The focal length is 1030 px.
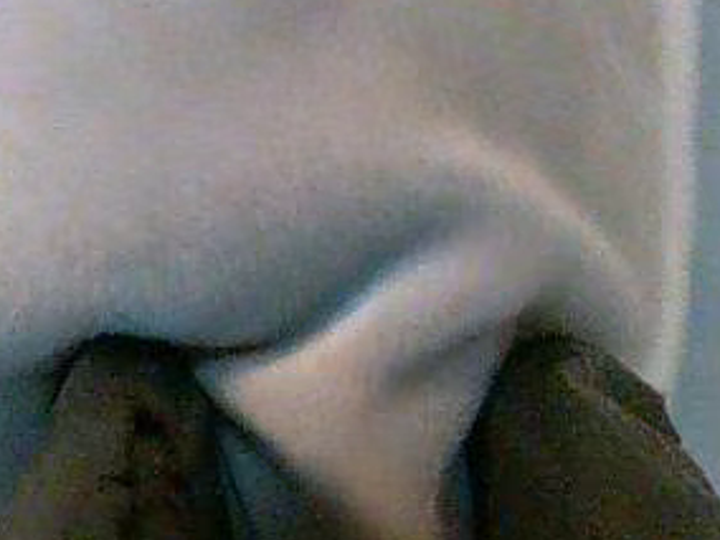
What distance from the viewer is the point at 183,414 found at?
0.250 ft

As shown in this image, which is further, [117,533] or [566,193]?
[566,193]

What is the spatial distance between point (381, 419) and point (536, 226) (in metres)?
0.021

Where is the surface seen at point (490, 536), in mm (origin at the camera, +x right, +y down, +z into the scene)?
(10, 21, 82)

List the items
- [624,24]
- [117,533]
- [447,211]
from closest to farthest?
[117,533]
[447,211]
[624,24]

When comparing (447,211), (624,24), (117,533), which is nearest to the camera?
(117,533)

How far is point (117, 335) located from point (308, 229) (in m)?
0.018

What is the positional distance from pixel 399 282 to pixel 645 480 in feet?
0.078

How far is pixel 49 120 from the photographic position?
0.083m

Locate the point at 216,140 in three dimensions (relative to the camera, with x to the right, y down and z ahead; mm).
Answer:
(-12, -10, 82)

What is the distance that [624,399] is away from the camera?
83 mm

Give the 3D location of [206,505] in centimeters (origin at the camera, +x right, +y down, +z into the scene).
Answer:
(-1.1, 1.8, 7.5)

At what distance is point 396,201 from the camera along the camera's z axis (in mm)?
84

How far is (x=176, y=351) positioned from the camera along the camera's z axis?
0.270ft

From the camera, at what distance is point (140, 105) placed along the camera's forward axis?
0.083 meters

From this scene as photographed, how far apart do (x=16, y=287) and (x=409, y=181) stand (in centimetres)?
3.2

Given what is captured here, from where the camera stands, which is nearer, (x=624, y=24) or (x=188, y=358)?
(x=188, y=358)

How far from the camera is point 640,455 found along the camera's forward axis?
2.93 inches

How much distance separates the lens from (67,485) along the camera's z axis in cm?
6.7

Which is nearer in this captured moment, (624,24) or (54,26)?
(54,26)

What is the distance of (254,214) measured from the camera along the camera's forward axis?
8.2cm
